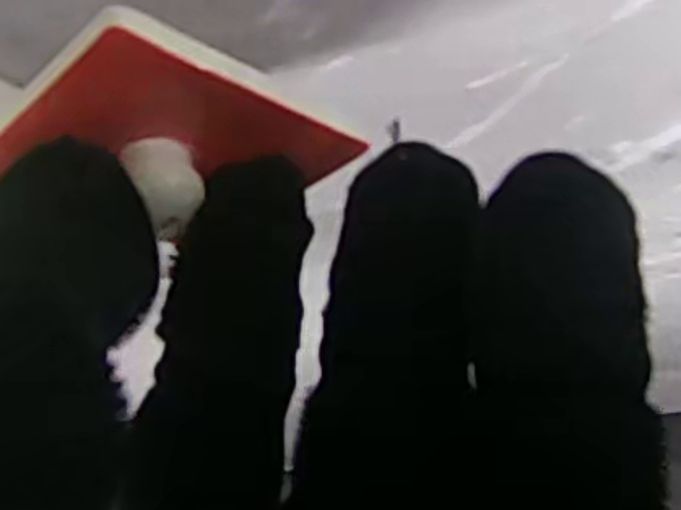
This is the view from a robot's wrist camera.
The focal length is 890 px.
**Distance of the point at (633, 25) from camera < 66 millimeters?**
no

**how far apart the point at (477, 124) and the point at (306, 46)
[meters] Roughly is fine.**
Around 0.04 meters, point to point.

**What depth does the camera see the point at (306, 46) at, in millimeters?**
The point at (306, 46) sits about 145 millimeters away.

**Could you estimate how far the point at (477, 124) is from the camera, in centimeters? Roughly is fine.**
I'd estimate 17 centimeters.

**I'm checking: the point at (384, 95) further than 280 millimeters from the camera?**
no

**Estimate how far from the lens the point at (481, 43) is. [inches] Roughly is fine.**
Approximately 6 inches.

